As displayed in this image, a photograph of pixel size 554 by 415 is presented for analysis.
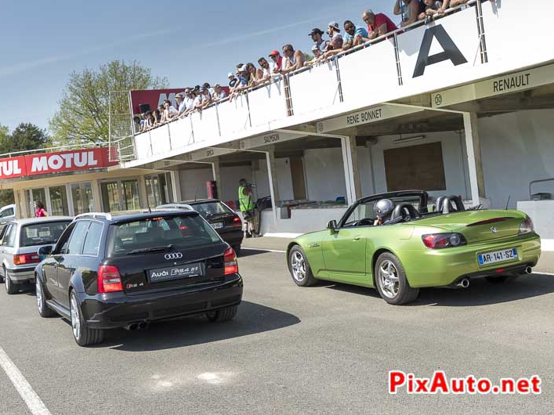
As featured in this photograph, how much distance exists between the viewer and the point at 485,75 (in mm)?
10630

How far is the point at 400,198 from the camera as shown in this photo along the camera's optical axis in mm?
9074

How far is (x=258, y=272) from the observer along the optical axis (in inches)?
492

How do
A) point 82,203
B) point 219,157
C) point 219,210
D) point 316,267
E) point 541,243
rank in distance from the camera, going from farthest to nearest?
point 82,203 → point 219,157 → point 219,210 → point 541,243 → point 316,267

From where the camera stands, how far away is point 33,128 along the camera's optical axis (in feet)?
249

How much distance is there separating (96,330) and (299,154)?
2193 centimetres

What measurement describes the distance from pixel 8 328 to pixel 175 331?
2.85m

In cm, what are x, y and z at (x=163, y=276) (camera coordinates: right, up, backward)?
(-122, -75, -680)

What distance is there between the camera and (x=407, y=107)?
13826mm

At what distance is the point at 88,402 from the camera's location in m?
5.05

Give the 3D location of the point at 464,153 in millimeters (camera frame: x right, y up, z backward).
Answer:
(5988, 1742, -20298)

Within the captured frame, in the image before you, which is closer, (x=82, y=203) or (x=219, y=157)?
(x=219, y=157)

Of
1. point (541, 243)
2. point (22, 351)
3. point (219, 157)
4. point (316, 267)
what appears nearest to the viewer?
point (22, 351)

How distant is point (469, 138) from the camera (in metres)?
13.4

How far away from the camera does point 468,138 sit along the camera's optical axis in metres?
13.4

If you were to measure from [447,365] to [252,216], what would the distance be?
16.5 m

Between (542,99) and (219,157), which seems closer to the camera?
(542,99)

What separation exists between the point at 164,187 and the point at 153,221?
2997cm

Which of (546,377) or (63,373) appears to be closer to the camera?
(546,377)

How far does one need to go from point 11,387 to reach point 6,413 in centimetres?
83

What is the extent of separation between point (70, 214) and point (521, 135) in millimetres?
27730

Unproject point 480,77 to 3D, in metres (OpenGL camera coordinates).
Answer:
(3.43, 2.19, -10.70)

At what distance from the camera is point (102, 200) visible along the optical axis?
1482 inches
